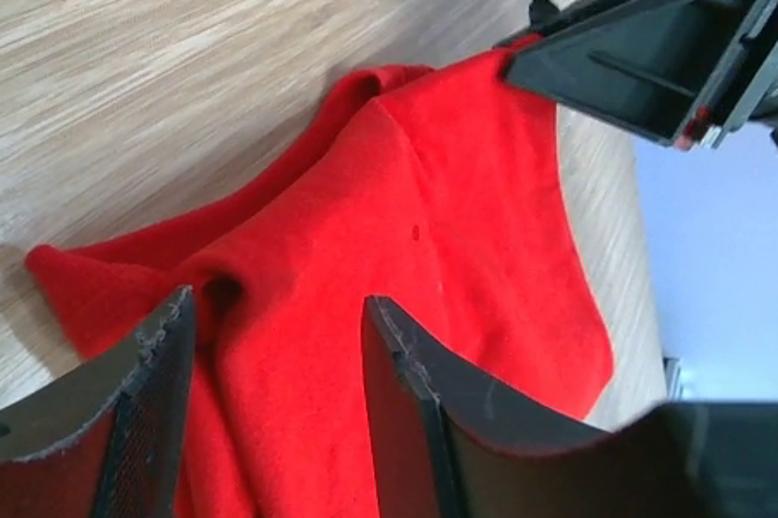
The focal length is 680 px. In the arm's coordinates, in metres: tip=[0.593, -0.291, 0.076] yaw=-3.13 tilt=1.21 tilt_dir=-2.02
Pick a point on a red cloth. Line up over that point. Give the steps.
Red cloth: pixel (416, 196)
Going straight down, the gripper lands at: (216, 300)
Offset right in the picture ≈ 0.101 m
Offset up in the picture ≈ 0.038 m
Picture right, in the arm's axes = (cos(yaw), sin(yaw)) = (cos(-3.13), sin(-3.13)) = (-1.000, -0.012)
Picture up, in the arm's axes = (-sin(yaw), cos(yaw)) = (0.012, -1.000)
Move = offset right × picture right + offset up × picture up = 0.101 × (-1.000, -0.012) + 0.038 × (0.012, -1.000) = (-0.101, -0.039) m
Goal = tip + move = (0.593, -0.291) + (-0.101, -0.039) = (0.492, -0.330) m
Length of the move = √((-0.101)² + (-0.039)²) = 0.108 m
Lined up before moving (within 0.02 m)? 0.108 ≥ 0.02, so no
